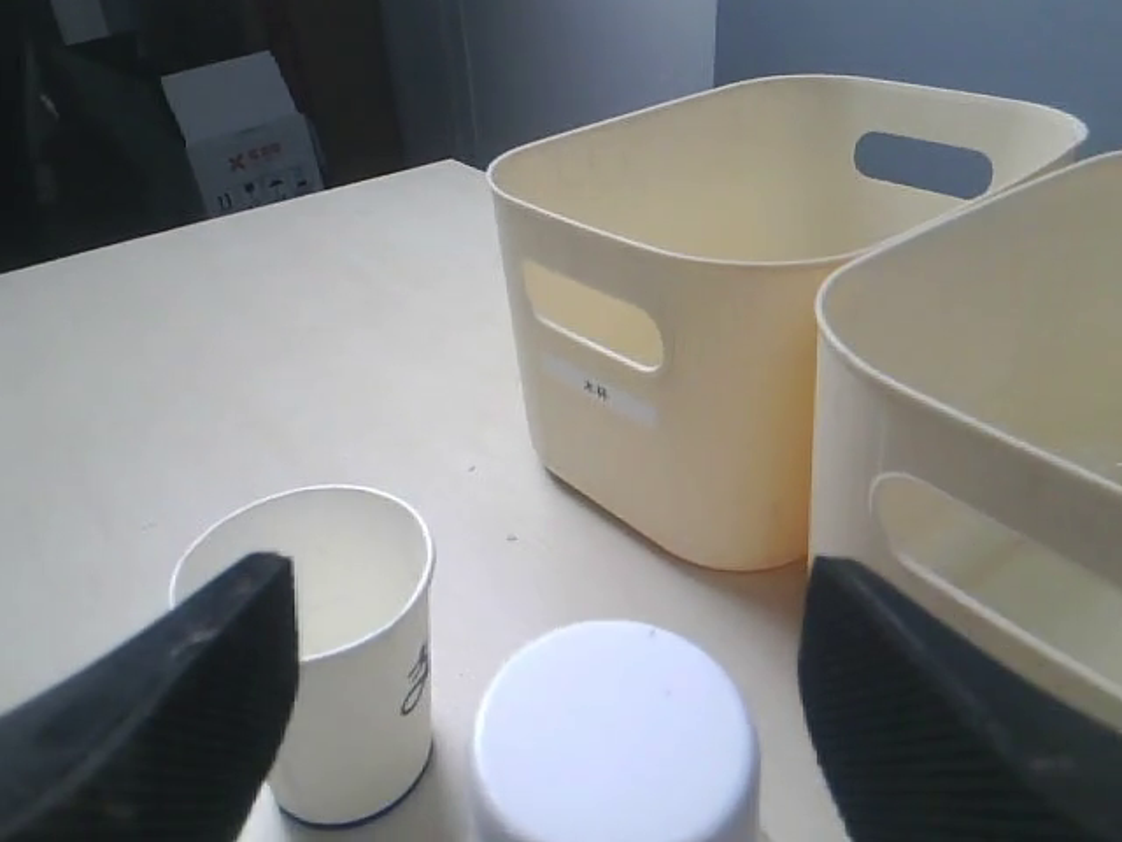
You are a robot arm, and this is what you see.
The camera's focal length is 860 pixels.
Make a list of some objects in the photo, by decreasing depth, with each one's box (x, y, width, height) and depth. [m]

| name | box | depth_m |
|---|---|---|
| beige plastic basket | [489, 77, 596, 493] | 0.284 |
| white cup | [170, 486, 265, 342] | 0.249 |
| beige plastic basket | [812, 154, 310, 574] | 0.193 |

